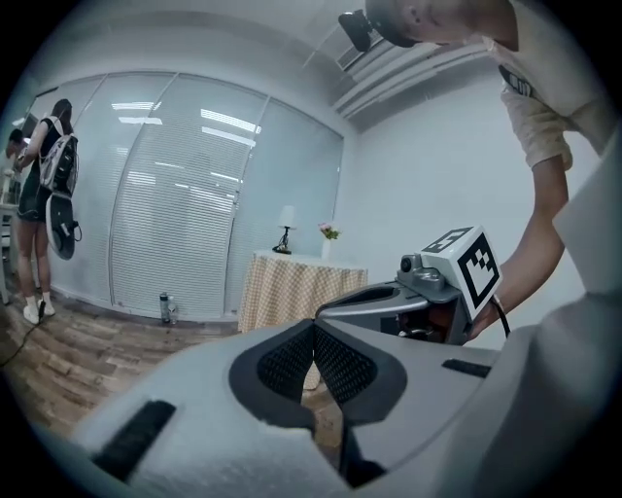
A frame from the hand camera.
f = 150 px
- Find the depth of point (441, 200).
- Somewhere near 96.4 cm.
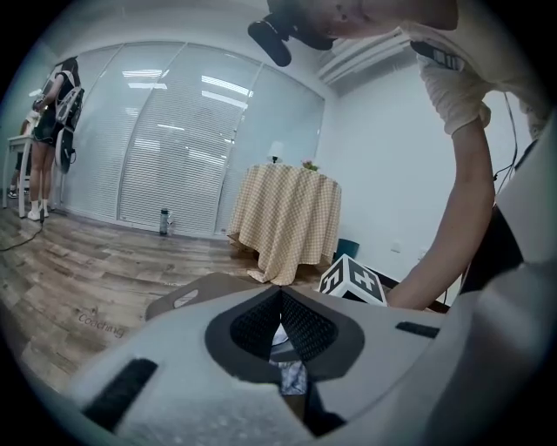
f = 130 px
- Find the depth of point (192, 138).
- Somewhere near 104.0 cm.
